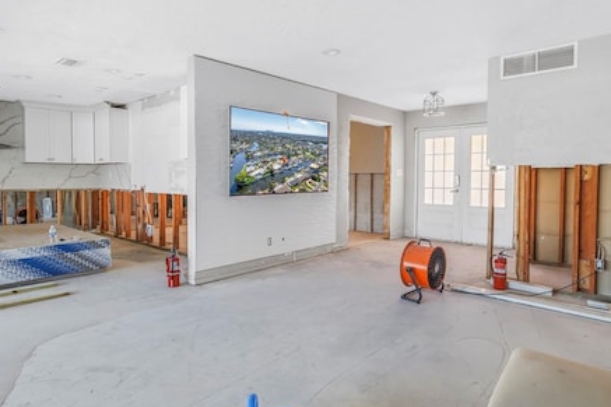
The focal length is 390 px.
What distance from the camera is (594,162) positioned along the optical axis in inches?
162

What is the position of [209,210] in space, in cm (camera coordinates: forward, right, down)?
(483, -121, 8)

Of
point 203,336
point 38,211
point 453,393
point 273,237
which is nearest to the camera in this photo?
point 453,393

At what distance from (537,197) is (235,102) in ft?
15.2

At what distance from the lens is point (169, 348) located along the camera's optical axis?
3.01 meters

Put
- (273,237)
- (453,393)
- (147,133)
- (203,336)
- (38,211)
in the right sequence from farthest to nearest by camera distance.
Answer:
(38,211), (147,133), (273,237), (203,336), (453,393)

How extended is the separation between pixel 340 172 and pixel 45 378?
17.0 feet

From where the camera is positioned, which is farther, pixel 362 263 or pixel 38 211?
pixel 38 211

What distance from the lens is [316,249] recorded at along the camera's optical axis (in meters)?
6.47

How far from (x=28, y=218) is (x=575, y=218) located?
9.06 meters

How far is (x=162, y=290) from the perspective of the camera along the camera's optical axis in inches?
178

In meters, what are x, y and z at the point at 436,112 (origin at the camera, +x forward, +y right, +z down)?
(6.65, 2.23, -1.55)

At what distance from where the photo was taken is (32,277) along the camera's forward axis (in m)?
4.73

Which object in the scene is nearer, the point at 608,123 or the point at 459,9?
the point at 459,9

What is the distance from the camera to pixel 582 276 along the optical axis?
4.39 m

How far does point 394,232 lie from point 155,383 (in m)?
6.29

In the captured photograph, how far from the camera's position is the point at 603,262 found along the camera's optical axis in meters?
4.22

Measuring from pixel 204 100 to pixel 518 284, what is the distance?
4306 millimetres

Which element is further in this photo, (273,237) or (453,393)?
(273,237)

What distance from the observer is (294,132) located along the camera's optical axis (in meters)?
5.71

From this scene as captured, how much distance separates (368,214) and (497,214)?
274 centimetres

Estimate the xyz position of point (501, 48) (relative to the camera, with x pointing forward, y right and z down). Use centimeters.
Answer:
(432, 216, -172)

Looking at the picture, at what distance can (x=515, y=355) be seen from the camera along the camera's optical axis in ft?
6.63
